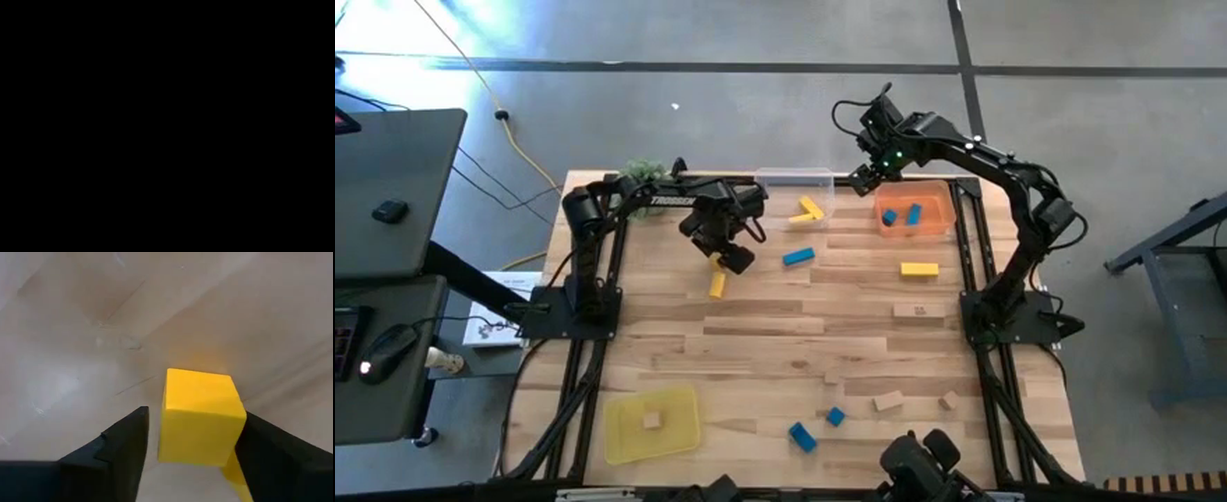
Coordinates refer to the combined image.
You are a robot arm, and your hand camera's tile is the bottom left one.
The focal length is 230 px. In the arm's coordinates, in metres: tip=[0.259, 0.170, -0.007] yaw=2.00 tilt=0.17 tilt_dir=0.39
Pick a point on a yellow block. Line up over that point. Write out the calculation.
Yellow block: at (201, 415)
Spot straight below the gripper: (193, 418)
Gap right in the picture ≈ 0.000 m
Gap up in the picture ≈ 0.020 m
Picture right, in the arm's axes = (cos(yaw), sin(yaw)) = (cos(2.00), sin(2.00)) = (-0.416, 0.909)
Picture up, in the arm's axes = (-sin(yaw), cos(yaw)) = (-0.909, -0.416)
Move = gap right × picture right + gap up × picture up = 0.000 × (-0.416, 0.909) + 0.020 × (-0.909, -0.416) = (-0.018, -0.008) m
Goal = tip + move = (0.259, 0.170) + (-0.018, -0.008) = (0.241, 0.162) m
Distance to move = √((-0.018)² + (-0.008)²) = 0.01970 m
Lined up before the move (within 0.02 m)? 0.01970 < 0.02, so yes
